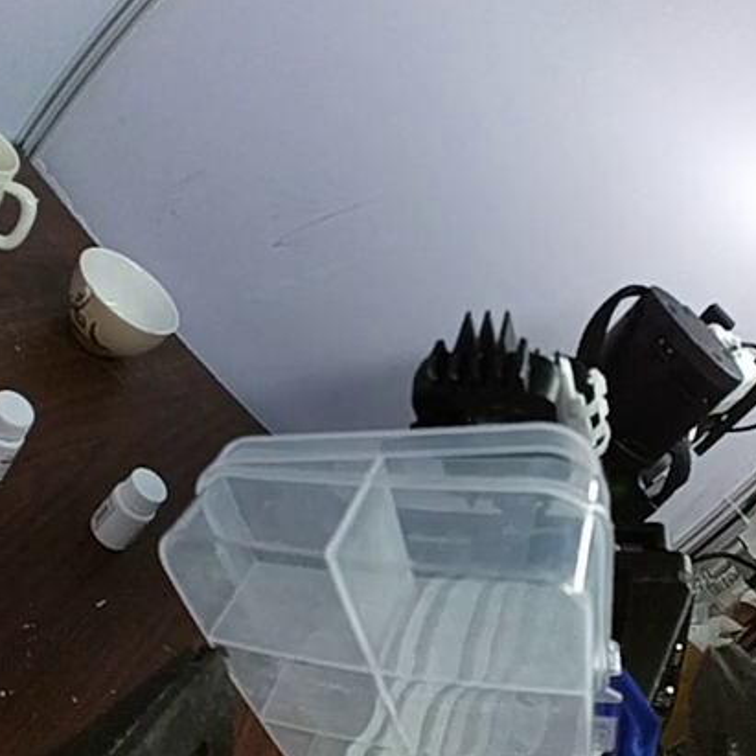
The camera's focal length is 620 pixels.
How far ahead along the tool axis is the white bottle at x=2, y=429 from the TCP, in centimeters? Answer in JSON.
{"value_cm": 19.4}
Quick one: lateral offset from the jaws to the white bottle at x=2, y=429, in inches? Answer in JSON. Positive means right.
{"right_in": -10.9}
